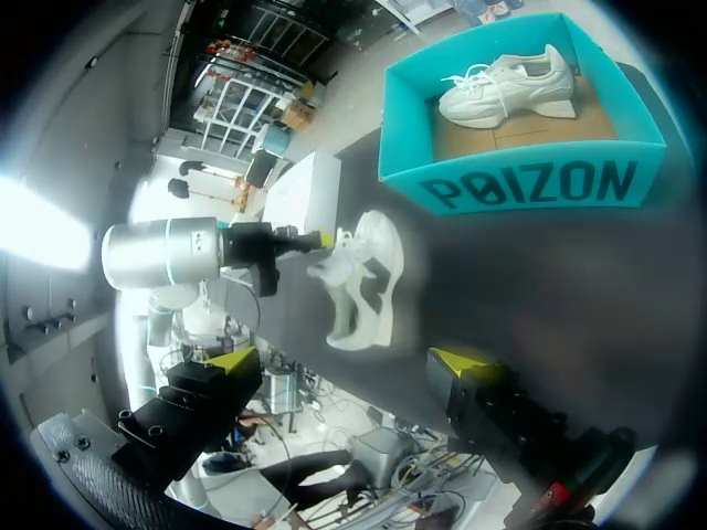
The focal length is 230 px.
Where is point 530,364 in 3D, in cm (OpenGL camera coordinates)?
(26.7, -14.3, -23.6)

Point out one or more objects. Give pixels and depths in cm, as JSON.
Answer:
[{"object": "teal shoebox", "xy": [530, 182], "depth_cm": 20.5}]

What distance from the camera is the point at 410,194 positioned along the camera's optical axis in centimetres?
34.1

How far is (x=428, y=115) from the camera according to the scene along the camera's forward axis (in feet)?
1.362

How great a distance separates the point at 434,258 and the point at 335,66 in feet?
12.716

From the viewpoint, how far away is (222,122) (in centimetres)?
300.8

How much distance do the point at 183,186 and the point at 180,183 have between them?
8.8 cm

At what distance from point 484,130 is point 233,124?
418.8 centimetres

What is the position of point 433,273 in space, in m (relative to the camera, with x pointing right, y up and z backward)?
(0.156, -0.013, -0.399)

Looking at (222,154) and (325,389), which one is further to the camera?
(222,154)

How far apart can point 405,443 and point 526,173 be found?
1.296 metres

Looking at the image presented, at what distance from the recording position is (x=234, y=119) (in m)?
3.054

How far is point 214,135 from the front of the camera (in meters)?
3.814

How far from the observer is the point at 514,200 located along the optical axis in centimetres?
26.3

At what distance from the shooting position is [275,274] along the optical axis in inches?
13.49

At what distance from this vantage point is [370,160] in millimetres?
579

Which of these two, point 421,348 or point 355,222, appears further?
point 355,222

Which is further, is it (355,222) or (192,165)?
(192,165)
